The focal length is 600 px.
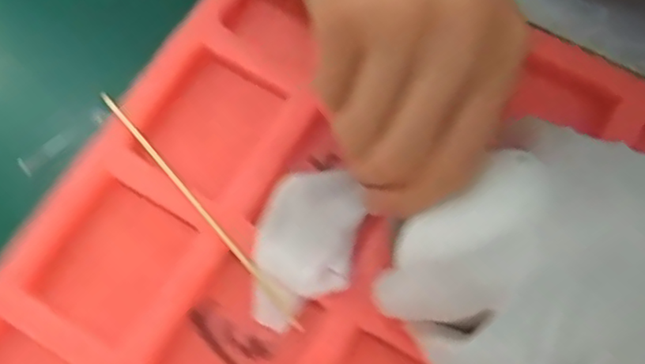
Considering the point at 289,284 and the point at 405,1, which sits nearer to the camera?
the point at 405,1

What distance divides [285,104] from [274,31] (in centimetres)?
4.5

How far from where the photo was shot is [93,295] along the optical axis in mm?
270

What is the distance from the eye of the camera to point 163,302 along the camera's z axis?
274 millimetres

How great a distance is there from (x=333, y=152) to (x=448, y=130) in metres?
0.10

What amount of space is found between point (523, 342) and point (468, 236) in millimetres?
39

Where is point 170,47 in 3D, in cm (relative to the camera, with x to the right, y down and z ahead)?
(-7.7, -6.8, 30.4)

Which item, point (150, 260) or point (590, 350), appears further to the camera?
point (150, 260)

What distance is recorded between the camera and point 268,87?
0.30 meters

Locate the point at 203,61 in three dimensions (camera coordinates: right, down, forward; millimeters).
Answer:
(-60, -61, 304)

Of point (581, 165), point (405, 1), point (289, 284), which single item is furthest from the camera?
point (289, 284)

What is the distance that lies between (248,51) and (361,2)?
128 millimetres

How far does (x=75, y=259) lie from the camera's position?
275 millimetres

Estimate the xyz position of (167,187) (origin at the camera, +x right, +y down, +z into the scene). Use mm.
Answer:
(-74, 2, 287)

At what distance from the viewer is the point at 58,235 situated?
277 mm

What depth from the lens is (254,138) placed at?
0.956 feet

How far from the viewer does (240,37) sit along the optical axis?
0.31 metres

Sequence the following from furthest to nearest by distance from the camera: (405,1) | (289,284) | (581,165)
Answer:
(289,284) → (581,165) → (405,1)

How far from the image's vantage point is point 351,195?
0.938 feet

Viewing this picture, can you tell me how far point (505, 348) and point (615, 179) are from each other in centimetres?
7.2

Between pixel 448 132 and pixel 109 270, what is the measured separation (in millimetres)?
168

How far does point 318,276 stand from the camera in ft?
0.87

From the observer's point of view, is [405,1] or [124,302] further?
[124,302]
